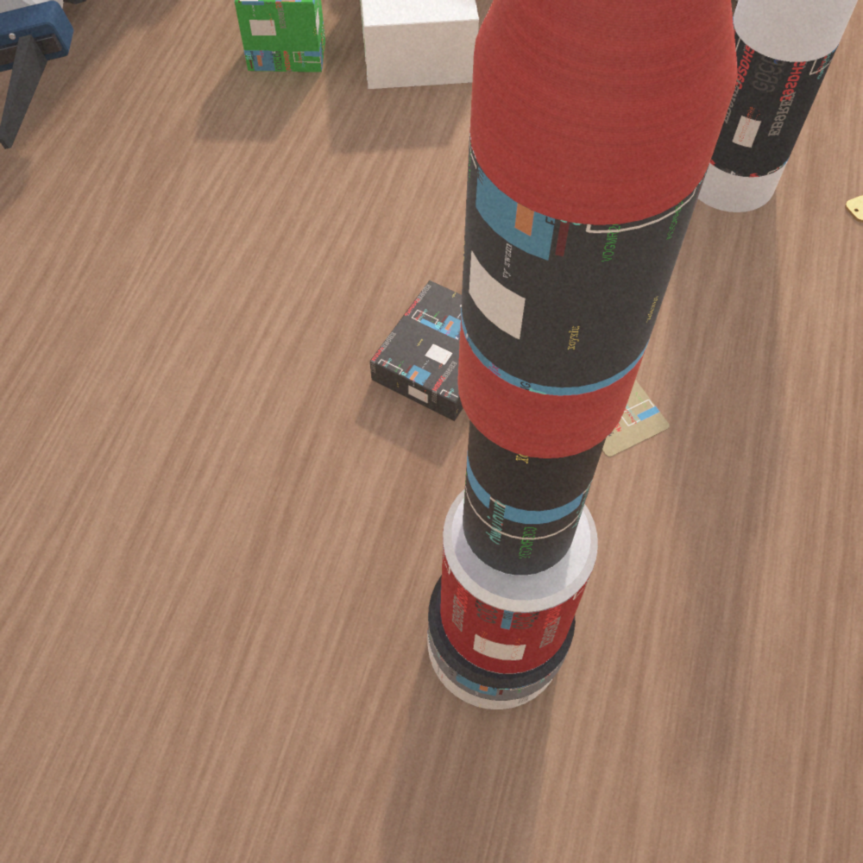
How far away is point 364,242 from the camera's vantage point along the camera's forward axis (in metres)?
0.78

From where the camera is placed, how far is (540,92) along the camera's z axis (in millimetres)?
202

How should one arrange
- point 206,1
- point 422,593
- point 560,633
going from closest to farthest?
point 560,633 < point 422,593 < point 206,1

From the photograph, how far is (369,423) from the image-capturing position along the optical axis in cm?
69.5

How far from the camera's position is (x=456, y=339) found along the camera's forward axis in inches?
27.55

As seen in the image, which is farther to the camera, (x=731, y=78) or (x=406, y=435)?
(x=406, y=435)

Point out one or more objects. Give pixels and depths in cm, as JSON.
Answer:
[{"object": "box", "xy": [425, 352], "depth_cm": 69.4}]

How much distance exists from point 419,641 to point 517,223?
0.42m

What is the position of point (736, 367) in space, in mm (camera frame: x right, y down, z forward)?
(229, -48, 720)

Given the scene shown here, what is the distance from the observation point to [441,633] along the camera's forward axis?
0.55 metres

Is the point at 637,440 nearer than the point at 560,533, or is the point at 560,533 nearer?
the point at 560,533

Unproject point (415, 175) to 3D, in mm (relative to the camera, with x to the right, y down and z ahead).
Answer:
(-14, -217, 817)

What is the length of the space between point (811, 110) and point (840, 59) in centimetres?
7.9

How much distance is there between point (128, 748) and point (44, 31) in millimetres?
562

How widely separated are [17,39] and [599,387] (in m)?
0.69

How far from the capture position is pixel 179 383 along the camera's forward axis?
2.335 ft

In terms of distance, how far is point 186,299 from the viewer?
0.75 metres

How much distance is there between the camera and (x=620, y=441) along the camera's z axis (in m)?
0.69
